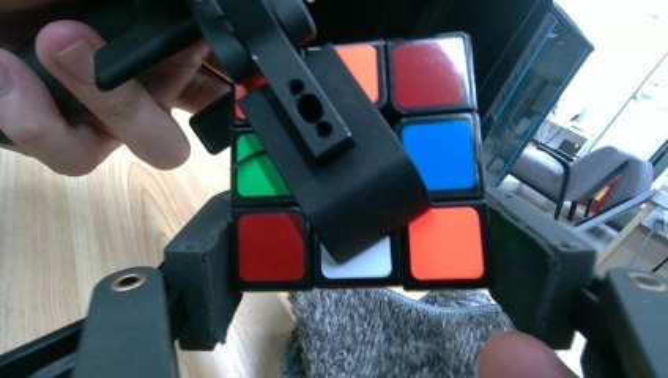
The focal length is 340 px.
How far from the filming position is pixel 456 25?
127.9 cm

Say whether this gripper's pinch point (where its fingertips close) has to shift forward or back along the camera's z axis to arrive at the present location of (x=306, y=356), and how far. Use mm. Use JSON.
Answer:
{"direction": "forward", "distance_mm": 30}

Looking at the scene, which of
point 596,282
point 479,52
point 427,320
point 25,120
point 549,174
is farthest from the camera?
point 549,174

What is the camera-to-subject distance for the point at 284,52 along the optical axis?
6.8cm

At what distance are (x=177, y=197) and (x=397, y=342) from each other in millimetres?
192

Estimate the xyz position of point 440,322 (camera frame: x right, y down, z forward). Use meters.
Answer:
(0.049, 0.061, 0.157)

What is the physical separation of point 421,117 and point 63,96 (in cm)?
11.8

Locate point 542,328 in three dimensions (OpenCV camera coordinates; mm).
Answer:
(41, 27, 66)

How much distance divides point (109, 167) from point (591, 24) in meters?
4.17

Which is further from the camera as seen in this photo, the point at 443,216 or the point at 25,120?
the point at 25,120

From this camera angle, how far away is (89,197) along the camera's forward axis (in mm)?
225

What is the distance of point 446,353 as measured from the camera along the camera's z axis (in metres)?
0.14

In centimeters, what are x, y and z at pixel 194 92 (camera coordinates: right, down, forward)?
(-5.9, -4.1, 14.6)

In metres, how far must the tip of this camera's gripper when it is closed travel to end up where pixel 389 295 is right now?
0.08

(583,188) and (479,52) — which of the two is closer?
(479,52)

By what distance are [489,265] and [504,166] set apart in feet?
6.58

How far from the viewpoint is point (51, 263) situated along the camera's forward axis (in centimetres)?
17.6

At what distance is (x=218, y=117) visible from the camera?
136 millimetres

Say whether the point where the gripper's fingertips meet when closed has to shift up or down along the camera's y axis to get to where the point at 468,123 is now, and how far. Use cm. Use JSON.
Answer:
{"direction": "up", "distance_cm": 2.1}

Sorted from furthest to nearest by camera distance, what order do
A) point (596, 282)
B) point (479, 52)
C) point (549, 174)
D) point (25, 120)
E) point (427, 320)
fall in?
point (549, 174) > point (479, 52) > point (427, 320) > point (25, 120) > point (596, 282)

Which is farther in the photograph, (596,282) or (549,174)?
(549,174)

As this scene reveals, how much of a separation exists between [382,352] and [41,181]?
23.6cm

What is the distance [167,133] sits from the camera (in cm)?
12.7

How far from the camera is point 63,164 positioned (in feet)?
0.39

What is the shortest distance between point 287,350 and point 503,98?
1.42 metres

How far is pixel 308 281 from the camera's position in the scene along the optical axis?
0.09 metres

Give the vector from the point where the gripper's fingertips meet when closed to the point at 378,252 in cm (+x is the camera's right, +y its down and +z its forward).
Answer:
(0.3, 1.0, -2.4)
